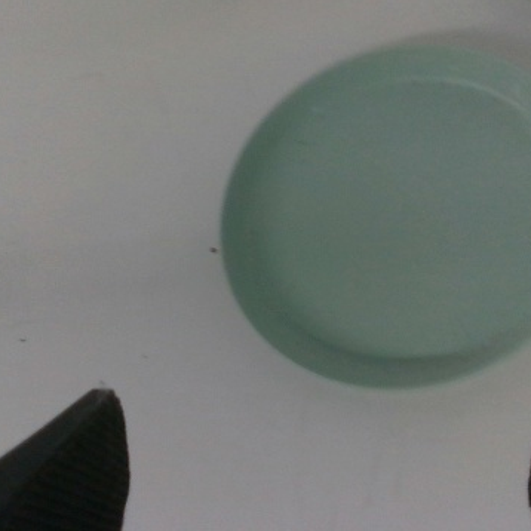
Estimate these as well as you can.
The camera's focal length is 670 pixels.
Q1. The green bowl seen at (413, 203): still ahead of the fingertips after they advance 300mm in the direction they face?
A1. no

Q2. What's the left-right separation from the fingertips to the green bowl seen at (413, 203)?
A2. 5.7cm right

